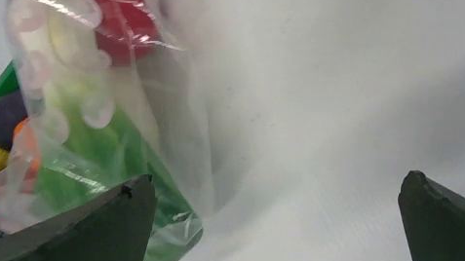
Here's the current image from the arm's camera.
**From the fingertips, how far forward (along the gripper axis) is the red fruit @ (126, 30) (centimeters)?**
The red fruit @ (126, 30) is 16.7cm ahead.

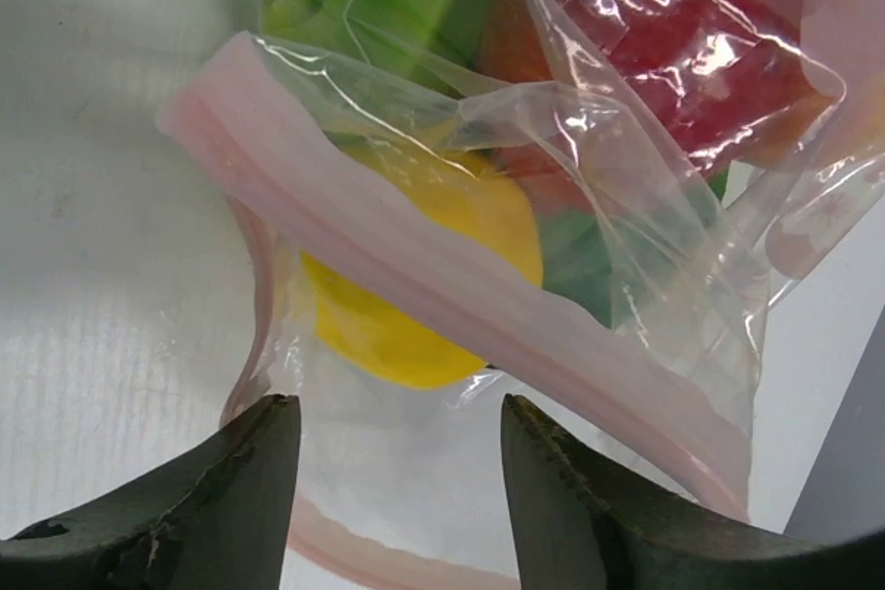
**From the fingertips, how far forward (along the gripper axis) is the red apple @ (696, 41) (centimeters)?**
The red apple @ (696, 41) is 11.4cm ahead.

